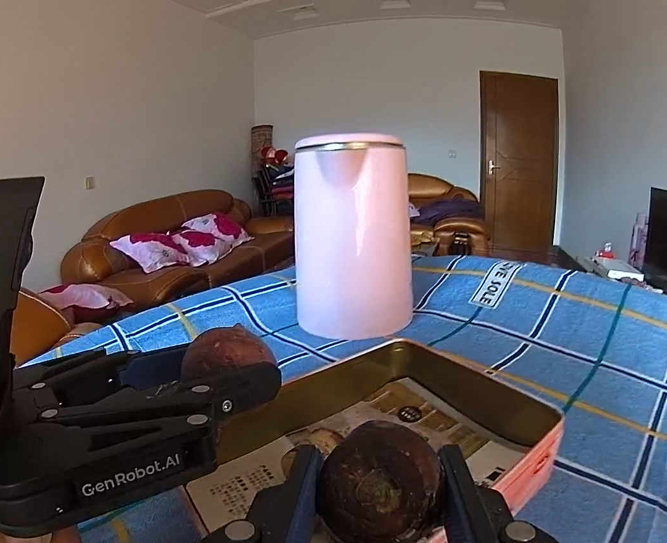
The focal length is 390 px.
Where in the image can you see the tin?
(524, 457)

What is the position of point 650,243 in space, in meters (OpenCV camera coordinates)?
(1.649, -0.252, 1.590)

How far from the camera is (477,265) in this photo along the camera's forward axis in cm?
49.2

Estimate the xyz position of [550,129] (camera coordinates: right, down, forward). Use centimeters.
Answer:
(232.4, -172.6, 374.0)

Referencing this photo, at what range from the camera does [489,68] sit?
371.7 cm

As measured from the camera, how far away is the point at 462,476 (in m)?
0.085

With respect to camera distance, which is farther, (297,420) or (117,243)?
(117,243)

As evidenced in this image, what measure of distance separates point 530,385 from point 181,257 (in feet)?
7.694

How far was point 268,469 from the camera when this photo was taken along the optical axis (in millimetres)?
228

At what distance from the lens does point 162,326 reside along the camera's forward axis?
16.54 inches

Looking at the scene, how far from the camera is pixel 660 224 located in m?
1.484

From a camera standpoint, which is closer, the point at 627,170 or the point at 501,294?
the point at 501,294

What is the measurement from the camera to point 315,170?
1.276ft

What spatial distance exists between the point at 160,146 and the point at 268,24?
205.7 cm

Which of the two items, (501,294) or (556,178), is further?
(556,178)

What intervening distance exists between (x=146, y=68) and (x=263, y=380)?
3.686m

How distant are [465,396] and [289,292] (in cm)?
31.0

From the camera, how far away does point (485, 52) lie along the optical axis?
12.058 feet
